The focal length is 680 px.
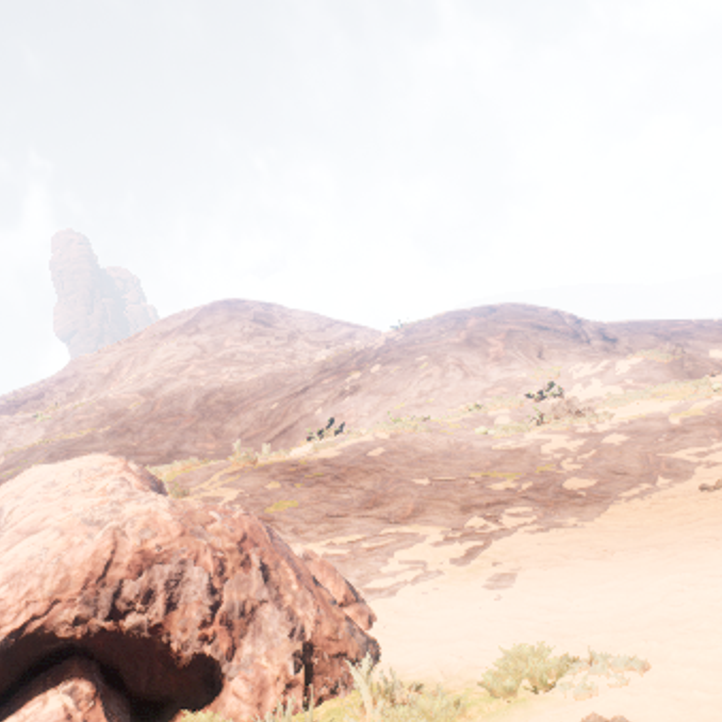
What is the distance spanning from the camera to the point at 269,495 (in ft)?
35.5

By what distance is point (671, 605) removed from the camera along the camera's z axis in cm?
527

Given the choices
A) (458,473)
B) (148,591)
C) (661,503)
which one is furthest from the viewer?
(458,473)

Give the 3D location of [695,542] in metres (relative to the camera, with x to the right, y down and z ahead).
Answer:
(3.09, 1.64, 6.85)

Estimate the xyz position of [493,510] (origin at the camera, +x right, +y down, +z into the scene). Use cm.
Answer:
(177, 199, 984)

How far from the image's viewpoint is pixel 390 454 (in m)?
12.8

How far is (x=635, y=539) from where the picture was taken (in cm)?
753

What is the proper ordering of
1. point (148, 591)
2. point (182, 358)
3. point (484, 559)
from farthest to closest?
point (182, 358), point (484, 559), point (148, 591)

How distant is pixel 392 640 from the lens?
20.1 feet

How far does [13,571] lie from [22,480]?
226 centimetres

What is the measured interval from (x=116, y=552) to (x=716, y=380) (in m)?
16.5

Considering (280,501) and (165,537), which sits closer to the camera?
(165,537)

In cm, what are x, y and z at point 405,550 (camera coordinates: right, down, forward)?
(49, 219, 846)

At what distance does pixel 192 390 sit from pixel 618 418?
19.1 m

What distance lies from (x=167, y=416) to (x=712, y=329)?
26500 millimetres

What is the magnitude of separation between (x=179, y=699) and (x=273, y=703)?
727mm

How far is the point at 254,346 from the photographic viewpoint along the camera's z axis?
37.9m

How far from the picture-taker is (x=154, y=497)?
19.0 feet

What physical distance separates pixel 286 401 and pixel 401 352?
514cm

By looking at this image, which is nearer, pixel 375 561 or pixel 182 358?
pixel 375 561

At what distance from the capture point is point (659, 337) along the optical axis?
34467 mm

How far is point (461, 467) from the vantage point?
12266 millimetres

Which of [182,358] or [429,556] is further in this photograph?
[182,358]
